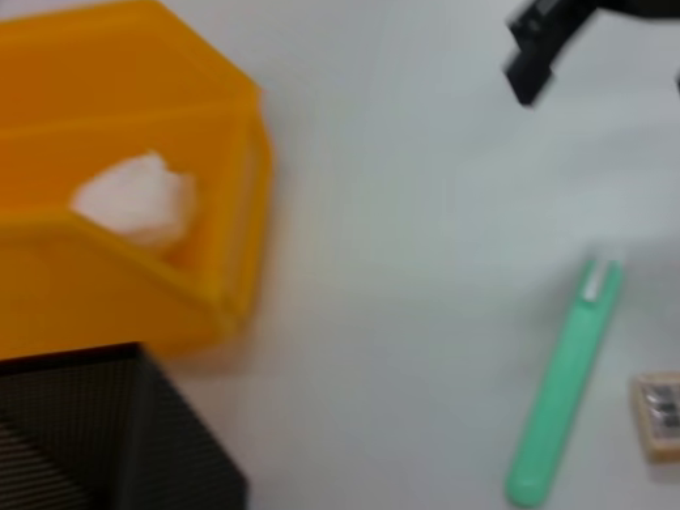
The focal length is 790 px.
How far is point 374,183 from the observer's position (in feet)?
1.447

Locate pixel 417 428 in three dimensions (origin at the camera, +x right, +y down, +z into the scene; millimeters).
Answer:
(33, 75, 345)

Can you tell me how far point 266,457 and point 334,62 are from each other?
27.0 centimetres

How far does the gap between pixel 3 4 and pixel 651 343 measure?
59.2cm

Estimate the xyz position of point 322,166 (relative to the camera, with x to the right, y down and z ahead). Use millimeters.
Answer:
(-10, -51, 459)

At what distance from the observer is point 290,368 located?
1.245 ft

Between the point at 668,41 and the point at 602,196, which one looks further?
the point at 668,41

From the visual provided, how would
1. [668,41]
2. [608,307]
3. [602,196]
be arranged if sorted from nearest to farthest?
[608,307], [602,196], [668,41]

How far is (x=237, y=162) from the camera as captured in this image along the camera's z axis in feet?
1.266

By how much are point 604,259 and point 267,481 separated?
0.598 feet

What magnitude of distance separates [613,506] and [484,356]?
82 millimetres

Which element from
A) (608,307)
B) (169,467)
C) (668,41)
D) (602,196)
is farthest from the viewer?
(668,41)

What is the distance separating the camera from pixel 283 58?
0.531 metres

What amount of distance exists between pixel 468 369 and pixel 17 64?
0.269m

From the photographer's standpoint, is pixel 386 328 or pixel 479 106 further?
pixel 479 106

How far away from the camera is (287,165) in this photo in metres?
0.467

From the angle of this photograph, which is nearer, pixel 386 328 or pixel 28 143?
pixel 386 328

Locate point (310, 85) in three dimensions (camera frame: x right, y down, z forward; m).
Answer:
(-0.019, -0.108, 0.507)

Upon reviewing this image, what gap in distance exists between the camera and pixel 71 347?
0.387 meters

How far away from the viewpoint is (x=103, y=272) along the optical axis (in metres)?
0.327

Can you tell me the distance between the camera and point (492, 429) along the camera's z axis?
0.337 m

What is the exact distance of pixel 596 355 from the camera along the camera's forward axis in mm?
346

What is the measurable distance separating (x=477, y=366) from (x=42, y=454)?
18.5 centimetres
